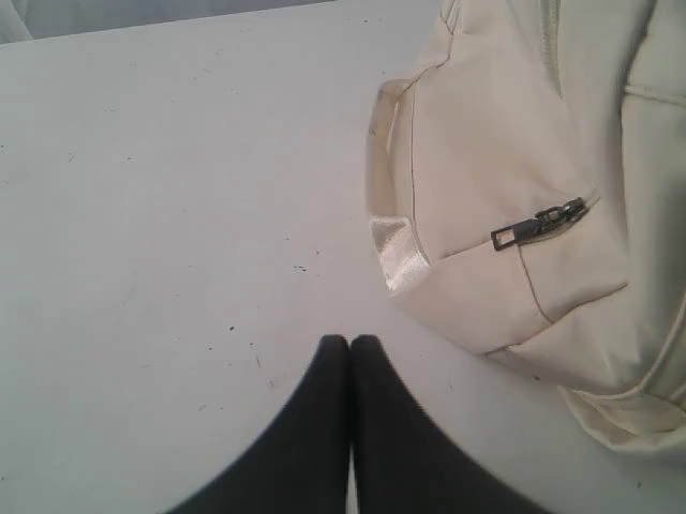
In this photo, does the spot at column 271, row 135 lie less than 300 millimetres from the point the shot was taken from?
no
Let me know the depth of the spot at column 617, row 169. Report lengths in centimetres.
It's roughly 17 centimetres from the lens.
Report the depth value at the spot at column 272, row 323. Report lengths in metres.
Close to 0.31 metres.
